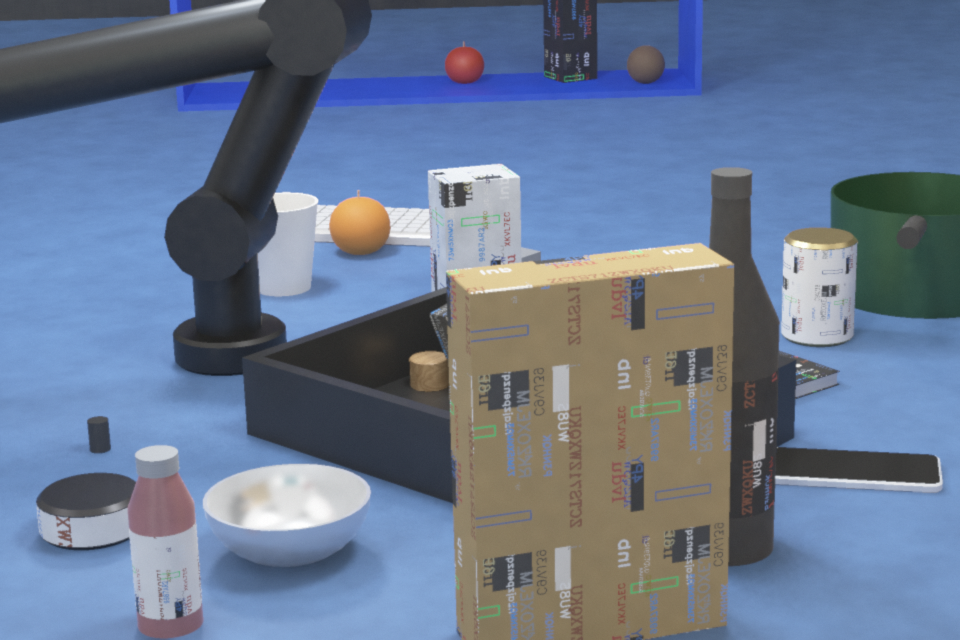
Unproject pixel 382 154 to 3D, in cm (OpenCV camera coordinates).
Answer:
(-14.8, -25.1, 280.1)

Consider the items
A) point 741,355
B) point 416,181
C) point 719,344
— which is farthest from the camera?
point 416,181

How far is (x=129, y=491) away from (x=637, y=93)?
1.85 m

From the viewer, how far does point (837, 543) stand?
4.755 feet

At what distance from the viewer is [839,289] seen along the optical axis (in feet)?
6.17

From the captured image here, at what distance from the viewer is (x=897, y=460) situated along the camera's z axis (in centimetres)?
158.6

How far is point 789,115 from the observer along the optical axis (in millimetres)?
3004

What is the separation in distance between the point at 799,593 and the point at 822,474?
0.21 meters

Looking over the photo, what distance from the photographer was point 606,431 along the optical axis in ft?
4.09

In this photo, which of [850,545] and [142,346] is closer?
[850,545]

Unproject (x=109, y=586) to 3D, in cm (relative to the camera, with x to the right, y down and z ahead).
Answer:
(-28.3, 20.3, 140.7)

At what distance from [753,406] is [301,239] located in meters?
0.84

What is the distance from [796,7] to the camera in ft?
13.49

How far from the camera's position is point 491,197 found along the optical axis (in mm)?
1958

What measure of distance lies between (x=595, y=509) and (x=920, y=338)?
0.77m

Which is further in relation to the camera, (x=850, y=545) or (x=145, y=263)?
(x=145, y=263)

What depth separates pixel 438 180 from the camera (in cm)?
195.8
